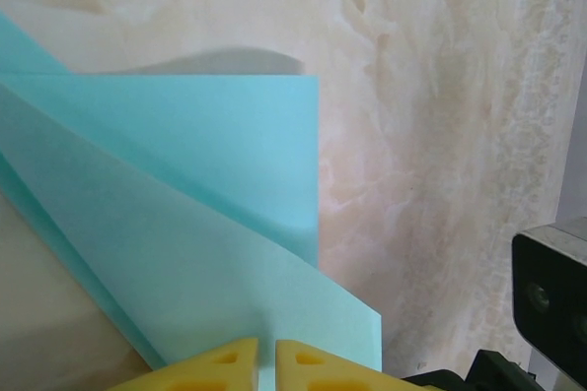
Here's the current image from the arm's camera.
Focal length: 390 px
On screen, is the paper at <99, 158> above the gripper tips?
Yes.
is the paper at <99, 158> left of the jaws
yes
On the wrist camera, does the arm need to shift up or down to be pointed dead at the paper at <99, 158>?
Direction: up.
